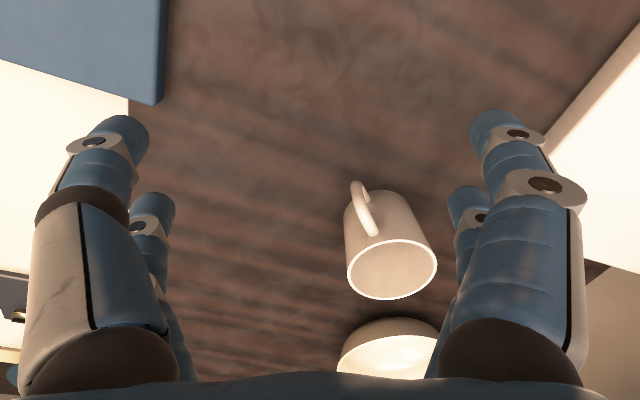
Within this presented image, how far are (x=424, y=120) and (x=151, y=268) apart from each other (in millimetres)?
261

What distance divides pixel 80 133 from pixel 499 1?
1.250ft

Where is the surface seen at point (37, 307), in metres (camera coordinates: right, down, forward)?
(-0.045, 0.017, 0.048)

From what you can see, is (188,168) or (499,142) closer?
(499,142)

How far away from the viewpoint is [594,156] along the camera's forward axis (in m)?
0.28

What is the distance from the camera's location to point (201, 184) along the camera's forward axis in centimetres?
32.3

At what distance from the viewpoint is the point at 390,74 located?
262mm

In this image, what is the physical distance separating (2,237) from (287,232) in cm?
34.0

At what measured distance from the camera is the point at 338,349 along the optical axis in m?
0.53

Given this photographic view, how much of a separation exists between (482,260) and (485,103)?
27.0cm

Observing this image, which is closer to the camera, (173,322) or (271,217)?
(173,322)

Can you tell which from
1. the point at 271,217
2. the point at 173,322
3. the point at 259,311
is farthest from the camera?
the point at 259,311

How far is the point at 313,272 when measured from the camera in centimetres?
40.9

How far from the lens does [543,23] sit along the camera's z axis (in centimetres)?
24.1

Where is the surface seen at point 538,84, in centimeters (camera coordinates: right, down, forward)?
(19.6, -10.3, 26.9)

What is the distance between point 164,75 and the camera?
0.833 ft

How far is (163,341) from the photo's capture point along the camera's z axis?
0.161ft

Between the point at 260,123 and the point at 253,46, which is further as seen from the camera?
the point at 260,123

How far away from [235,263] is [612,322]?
623 millimetres

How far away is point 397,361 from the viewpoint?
52.4cm

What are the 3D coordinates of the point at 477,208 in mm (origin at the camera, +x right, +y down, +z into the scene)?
(67, 4, 128)

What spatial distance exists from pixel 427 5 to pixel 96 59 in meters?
0.26

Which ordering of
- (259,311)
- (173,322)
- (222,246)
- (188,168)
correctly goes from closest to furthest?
1. (173,322)
2. (188,168)
3. (222,246)
4. (259,311)
